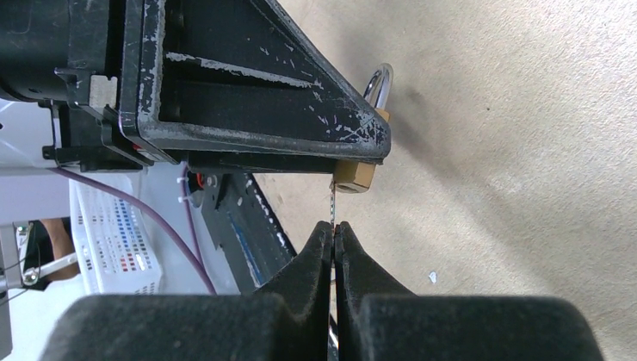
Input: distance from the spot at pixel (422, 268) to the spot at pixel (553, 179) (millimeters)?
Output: 81 mm.
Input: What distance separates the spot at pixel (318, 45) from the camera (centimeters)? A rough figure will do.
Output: 26 cm.
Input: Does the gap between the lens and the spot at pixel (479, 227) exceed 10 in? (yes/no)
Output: No.
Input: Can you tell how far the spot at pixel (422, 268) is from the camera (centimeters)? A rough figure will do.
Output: 19 cm.
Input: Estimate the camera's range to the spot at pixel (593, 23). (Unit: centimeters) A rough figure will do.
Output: 12 cm.
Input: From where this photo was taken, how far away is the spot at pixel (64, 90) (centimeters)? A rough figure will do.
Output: 14 cm.
